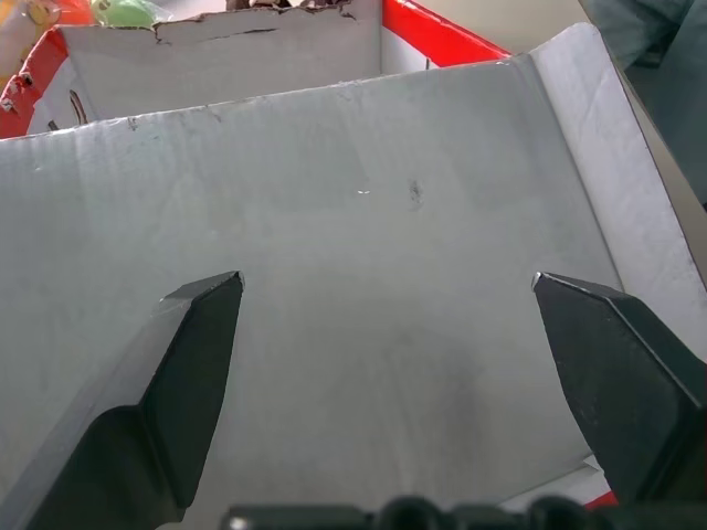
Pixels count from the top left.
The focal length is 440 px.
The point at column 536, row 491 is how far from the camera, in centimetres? It's about 11.1 cm away.
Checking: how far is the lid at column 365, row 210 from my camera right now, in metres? Around 0.130 m.
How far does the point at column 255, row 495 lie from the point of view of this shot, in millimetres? The depth is 101 mm.
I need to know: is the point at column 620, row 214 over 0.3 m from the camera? no
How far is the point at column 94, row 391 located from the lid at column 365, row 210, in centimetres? Roughly 8.7 cm in a straight line.
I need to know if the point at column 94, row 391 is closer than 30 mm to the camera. no
